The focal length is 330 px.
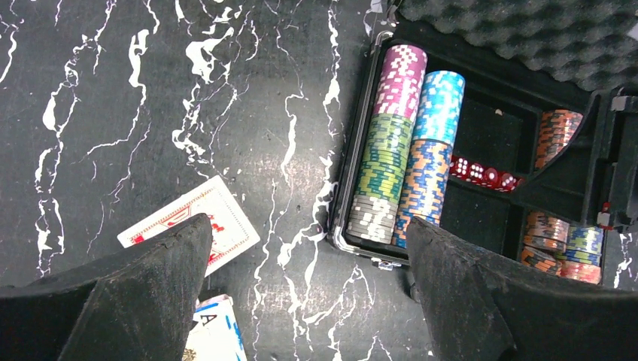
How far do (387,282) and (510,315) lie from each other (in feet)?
0.841

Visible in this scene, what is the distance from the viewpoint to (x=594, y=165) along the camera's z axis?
0.223m

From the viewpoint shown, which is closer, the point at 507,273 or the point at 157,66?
the point at 507,273

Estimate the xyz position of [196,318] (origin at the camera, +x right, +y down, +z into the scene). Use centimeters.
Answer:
(-9.2, 10.6, 25.4)

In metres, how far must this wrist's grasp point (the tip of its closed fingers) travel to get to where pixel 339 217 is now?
0.129

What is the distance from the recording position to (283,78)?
12.13 inches

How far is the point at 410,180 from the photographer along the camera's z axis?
0.291 metres

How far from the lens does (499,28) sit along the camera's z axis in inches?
11.59

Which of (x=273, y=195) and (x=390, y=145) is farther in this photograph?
(x=273, y=195)

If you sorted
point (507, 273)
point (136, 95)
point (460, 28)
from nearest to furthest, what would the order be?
1. point (507, 273)
2. point (136, 95)
3. point (460, 28)

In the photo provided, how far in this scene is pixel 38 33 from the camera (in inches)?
10.34

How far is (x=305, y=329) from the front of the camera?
29.5 cm

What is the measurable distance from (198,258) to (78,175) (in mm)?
199

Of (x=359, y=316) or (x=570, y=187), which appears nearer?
(x=570, y=187)

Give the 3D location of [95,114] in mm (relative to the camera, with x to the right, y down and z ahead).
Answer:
(-181, -58, 268)

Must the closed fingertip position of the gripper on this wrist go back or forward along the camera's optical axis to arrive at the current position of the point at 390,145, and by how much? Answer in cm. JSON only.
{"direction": "forward", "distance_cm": 12.7}

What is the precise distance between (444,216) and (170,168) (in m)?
0.264

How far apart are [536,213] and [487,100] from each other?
127mm

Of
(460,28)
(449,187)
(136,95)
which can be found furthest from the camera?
(449,187)

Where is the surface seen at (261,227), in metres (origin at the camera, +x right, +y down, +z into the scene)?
(-0.046, 0.039, 0.293)

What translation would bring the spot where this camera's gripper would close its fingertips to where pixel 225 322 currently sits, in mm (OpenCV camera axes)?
(-68, 93, 109)

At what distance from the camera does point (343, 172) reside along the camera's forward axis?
0.976ft

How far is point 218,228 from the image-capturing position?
10.48 inches

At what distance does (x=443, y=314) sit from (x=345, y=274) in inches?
8.06

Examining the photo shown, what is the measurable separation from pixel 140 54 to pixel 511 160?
38.4 centimetres

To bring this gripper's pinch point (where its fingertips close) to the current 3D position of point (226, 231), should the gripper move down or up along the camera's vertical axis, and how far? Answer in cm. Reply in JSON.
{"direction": "down", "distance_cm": 2.1}

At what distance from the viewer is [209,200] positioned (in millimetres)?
266
